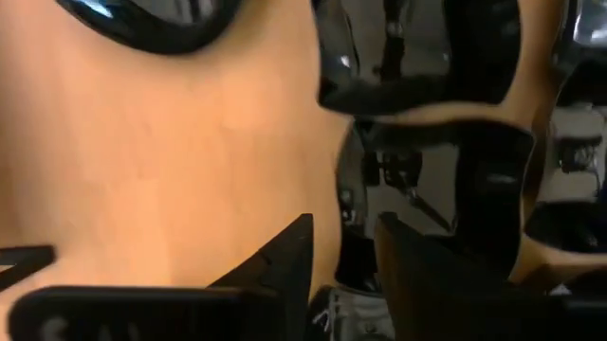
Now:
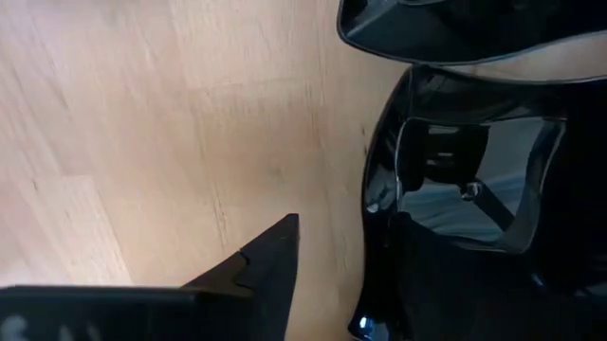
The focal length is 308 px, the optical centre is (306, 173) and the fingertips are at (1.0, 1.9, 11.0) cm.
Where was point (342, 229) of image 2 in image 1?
[320, 214]
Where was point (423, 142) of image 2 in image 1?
[375, 164]
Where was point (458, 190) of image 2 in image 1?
[400, 193]
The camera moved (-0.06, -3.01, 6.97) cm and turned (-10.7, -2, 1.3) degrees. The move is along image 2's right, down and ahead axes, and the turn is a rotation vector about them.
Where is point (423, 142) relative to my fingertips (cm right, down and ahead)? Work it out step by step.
Same point in image 1: (375, 164)
Lens distortion: small
Without the rotation = (375, 164) rotated by (10.7, 2, -1.3) degrees = (387, 103)
Parallax in y = 103 - 142 = -39 px
Pixels from centre = 103 - 173 = -70 px
Depth = (focal length × move down - pixels from centre × move ahead) / parallax = (308 × (-3.01) - (-70) × 6.97) / (-39) = (-927.08 - (-487.9)) / (-39) = -439.18 / (-39) = 11.3 cm
Right of the camera = (x - centre x) × depth / focal length = (423 - 306) × 11.3 / 308 = 4.3 cm
Down from the camera = (y - centre y) × depth / focal length = (142 - 173) × 11.3 / 308 = -1.1 cm
From the fingertips = (right, down, depth) - fingertips = (4.3, -1.1, 11.3) - (1.0, 1.9, 11.0) = (3.3, -3.0, 0.3) cm
Between the fingers? no
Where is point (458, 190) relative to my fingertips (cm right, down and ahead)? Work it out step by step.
Same point in image 1: (400, 193)
Lens distortion: small
Without the rotation = (400, 193) rotated by (10.7, 2, -1.3) degrees = (412, 133)
Parallax in y = 133 - 190 = -57 px
Pixels from centre = 133 - 173 = -40 px
Depth = (focal length × move down - pixels from centre × move ahead) / parallax = (308 × (-3.01) - (-40) × 6.97) / (-57) = (-927.08 - (-278.8)) / (-57) = -648.28 / (-57) = 11.4 cm
Right of the camera = (x - centre x) × depth / focal length = (458 - 306) × 11.4 / 308 = 5.6 cm
Down from the camera = (y - centre y) × depth / focal length = (190 - 173) × 11.4 / 308 = 0.6 cm
From the fingertips = (right, down, depth) - fingertips = (5.6, 0.6, 11.4) - (1.0, 1.9, 11.0) = (4.6, -1.3, 0.4) cm
Between the fingers? maybe
